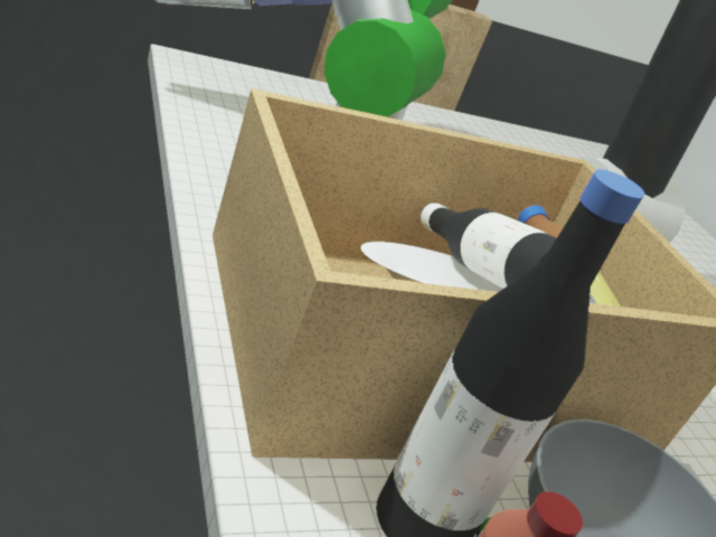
Input: Between the bottle seen at 505,378 and the spot at 462,139, what's closest to the camera?
Output: the bottle seen at 505,378
Input: Estimate depth: the spot at 100,222. Report lengths in mm.
Output: 1795 mm
Input: How far apart, point to point, are the spot at 369,168 and the bottle seen at 505,378, in mm?
Output: 380 mm
Input: which of the spot at 377,344 and the spot at 128,105 does the camera see from farther away
Output: the spot at 128,105
Input: The spot at 439,441 or the spot at 369,168: which one is nearer the camera?
Output: the spot at 439,441
